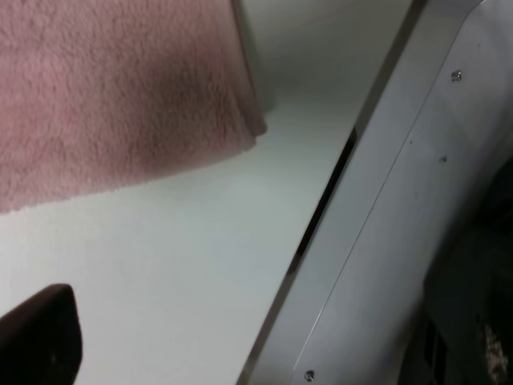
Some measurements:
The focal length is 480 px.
To face the fluffy towel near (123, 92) head-on, the hand should translate 5.4 centimetres to the left and 4.0 centimetres up.
The approach depth from the fingertips to the fluffy towel is about 8.1 centimetres.
